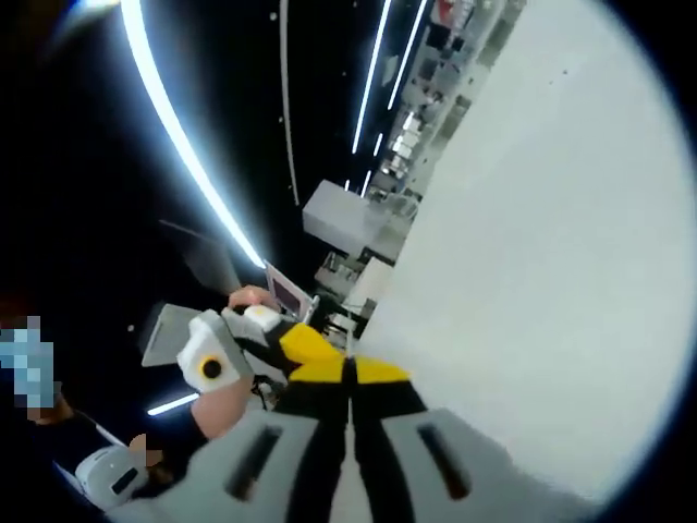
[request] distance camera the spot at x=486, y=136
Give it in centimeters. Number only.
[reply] 33.6
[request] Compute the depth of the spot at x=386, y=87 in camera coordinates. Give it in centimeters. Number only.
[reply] 421.9
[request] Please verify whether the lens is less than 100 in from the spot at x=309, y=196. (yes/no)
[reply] No
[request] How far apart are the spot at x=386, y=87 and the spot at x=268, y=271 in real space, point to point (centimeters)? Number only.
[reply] 538.7
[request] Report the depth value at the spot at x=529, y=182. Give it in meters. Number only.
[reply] 0.156
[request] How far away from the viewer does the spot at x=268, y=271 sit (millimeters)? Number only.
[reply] 886
